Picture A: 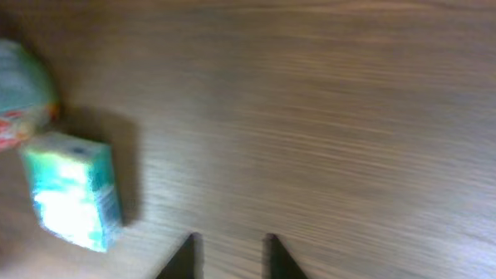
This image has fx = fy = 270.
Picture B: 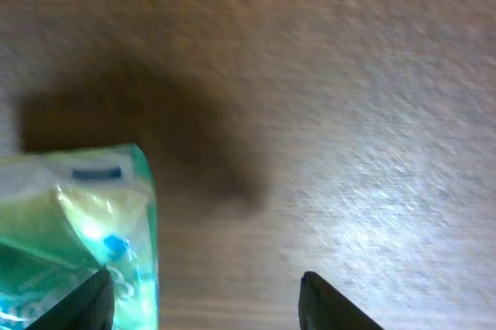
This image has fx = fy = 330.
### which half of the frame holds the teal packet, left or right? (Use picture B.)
left

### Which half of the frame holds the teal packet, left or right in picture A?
left

